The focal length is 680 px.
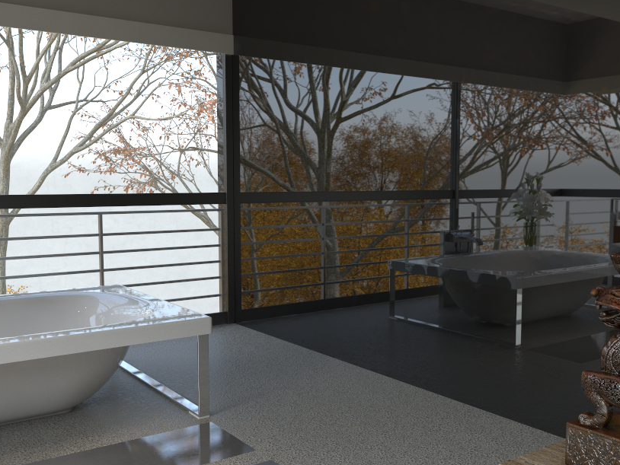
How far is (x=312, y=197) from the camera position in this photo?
4.60 metres

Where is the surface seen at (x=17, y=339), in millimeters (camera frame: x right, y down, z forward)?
(-1243, 453, 2868)

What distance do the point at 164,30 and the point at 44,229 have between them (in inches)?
90.1

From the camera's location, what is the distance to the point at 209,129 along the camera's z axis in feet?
25.1

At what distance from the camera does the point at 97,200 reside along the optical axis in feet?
16.0

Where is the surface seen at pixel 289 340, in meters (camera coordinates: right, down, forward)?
(-0.15, 0.79, 4.92)

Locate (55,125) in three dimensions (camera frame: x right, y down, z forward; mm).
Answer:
(-2399, -1011, 6376)

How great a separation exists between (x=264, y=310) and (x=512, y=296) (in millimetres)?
2353

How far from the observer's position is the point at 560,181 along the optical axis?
9.93ft

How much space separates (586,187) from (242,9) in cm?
328

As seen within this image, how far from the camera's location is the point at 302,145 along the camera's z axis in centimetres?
467

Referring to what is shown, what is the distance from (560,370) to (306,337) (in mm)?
2039

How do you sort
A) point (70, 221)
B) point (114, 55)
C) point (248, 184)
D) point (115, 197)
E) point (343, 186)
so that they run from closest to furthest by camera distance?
1. point (343, 186)
2. point (115, 197)
3. point (248, 184)
4. point (70, 221)
5. point (114, 55)

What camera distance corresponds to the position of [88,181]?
21.4 ft

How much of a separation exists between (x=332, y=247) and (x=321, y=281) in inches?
10.5

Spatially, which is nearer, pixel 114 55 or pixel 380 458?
pixel 380 458

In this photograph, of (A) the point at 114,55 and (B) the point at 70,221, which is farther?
(A) the point at 114,55

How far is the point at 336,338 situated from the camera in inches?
175

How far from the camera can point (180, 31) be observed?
5.13m

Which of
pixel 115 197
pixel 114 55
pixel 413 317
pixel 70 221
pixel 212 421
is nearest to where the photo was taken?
pixel 212 421

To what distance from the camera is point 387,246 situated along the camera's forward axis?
4000 millimetres

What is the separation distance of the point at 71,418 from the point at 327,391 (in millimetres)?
1347

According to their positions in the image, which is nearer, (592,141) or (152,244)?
(592,141)
